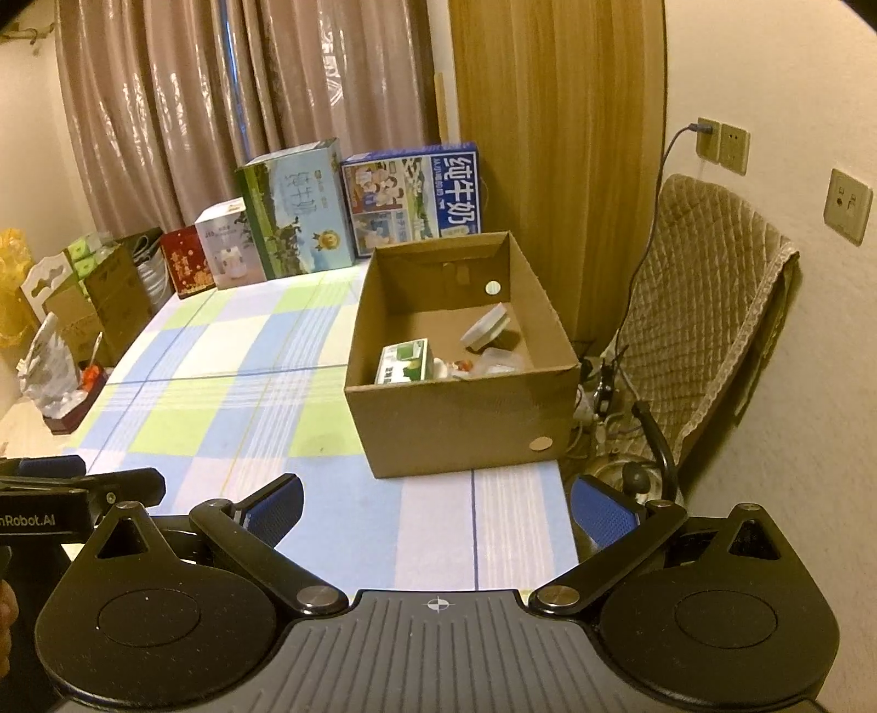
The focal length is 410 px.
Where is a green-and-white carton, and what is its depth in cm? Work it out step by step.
Position in the image: (403, 362)
Opposite edges: (378, 366), (433, 358)
Apparent span = sqrt((433 - 378)^2 + (366 - 358)^2) = 56 px
Real span: about 6.2 cm
Distance from the camera = focal length * real span / apparent span = 410 * 6.2 / 56 = 45.4 cm
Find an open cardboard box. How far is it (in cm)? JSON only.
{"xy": [461, 423], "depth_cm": 38.0}
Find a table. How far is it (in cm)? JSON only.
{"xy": [231, 373], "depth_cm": 61.4}
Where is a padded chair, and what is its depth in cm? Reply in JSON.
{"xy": [707, 307], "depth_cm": 64.8}
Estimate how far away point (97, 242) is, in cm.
119.3
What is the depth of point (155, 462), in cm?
47.5
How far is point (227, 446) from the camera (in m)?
0.490
